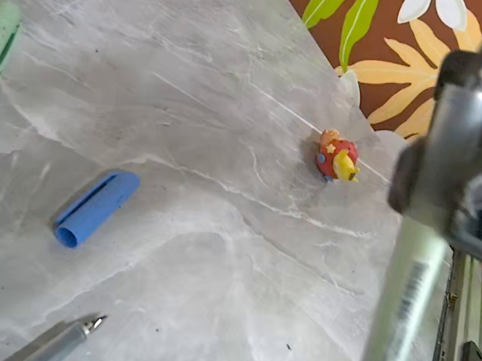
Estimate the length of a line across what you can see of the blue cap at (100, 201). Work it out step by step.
True size ≈ 5.5 cm
Endpoints: (58, 240), (131, 173)
Size in the image = √((131 - 58)² + (240 - 173)²) = 99 px
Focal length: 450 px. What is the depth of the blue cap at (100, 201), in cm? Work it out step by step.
Distance = focal length × true size / size in the image = 450 × 5.5 / 99 = 25.0 cm
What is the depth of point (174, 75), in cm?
35.8
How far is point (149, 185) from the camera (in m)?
0.286
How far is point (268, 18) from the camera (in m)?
0.552
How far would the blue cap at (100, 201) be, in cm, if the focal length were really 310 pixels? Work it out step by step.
Distance = focal length × true size / size in the image = 310 × 5.5 / 99 = 17.2 cm
